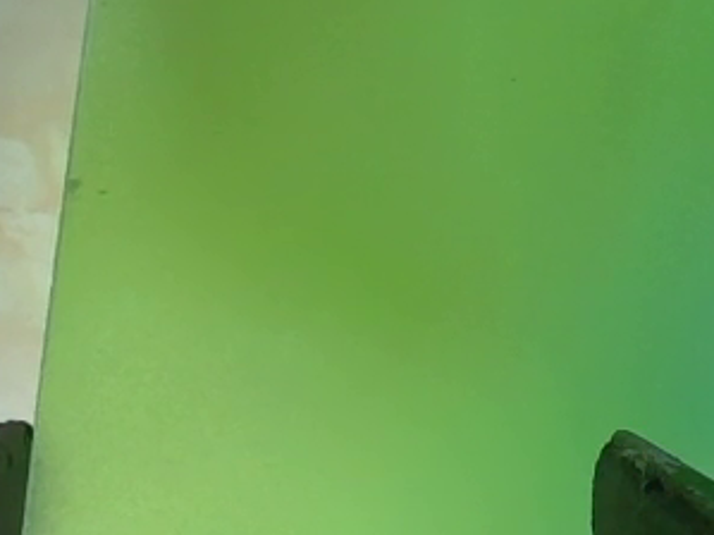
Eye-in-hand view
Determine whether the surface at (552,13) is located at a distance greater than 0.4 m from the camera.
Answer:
no
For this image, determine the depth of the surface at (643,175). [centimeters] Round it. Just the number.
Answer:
23
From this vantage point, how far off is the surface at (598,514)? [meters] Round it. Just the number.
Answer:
0.15
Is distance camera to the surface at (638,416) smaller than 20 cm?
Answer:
no
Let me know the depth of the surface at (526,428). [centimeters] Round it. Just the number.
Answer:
25
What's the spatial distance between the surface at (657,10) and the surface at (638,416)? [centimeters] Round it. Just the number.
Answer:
11
